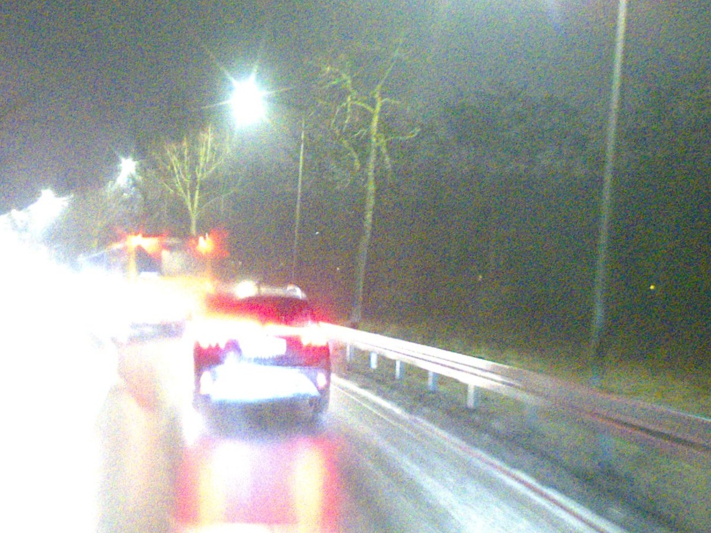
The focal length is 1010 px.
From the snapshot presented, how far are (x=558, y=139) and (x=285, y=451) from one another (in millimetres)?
37189

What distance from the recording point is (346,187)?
76.7 feet

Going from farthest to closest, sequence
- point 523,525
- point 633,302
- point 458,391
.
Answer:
point 633,302 → point 458,391 → point 523,525

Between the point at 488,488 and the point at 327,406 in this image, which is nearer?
the point at 488,488

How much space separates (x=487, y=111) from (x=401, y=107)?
25836 mm

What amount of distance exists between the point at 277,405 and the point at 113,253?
2669cm

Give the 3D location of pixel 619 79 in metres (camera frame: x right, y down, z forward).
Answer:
(4.58, -3.10, 17.98)

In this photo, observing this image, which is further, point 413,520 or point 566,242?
point 566,242

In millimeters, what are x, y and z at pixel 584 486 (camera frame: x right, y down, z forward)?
(1777, 1633, 7944)

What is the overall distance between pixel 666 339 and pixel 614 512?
903 inches

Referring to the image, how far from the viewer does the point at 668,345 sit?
27.6 m

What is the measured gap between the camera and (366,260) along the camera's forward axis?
23.3 meters

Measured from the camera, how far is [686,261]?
121 ft

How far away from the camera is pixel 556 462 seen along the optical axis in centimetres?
887

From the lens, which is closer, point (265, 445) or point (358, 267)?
point (265, 445)

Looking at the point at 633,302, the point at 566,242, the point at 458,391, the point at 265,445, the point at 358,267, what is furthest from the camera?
the point at 633,302

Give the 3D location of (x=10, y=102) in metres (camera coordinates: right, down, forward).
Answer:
(-10.58, -4.80, 30.56)

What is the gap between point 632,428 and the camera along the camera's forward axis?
300 inches

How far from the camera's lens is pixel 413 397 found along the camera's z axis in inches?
546

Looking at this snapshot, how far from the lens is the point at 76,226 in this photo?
227ft

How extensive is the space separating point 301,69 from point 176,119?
24737mm

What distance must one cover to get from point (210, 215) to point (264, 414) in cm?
3590

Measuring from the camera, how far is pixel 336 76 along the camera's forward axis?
2180 cm
